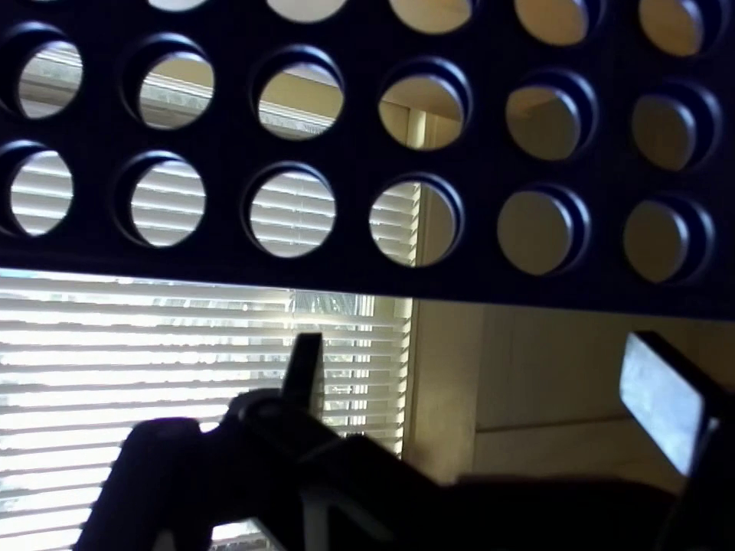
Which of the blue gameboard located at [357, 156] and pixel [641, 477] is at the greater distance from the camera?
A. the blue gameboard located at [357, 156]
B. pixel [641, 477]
B
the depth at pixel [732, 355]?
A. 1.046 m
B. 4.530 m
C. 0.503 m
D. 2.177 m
A
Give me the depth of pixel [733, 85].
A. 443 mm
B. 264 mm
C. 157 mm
C
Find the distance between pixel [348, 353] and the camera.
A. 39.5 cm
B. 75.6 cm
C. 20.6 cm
B
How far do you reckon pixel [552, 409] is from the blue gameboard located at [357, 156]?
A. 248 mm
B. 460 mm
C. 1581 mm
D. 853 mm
D
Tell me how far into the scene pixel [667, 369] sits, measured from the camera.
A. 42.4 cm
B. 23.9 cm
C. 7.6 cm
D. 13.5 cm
D
